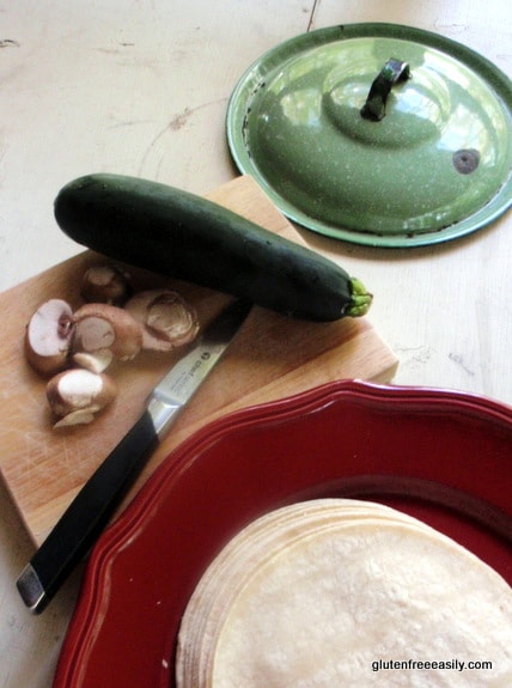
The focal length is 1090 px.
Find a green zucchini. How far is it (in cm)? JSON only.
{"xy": [203, 245], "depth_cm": 62.7}
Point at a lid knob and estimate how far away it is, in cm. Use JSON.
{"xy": [384, 89], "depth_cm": 71.6}
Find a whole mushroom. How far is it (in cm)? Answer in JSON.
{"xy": [79, 395], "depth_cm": 60.5}
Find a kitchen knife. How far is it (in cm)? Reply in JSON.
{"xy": [125, 464], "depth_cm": 58.7}
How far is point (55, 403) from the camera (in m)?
0.60
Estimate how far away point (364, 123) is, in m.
0.73
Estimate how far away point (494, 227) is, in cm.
72.8
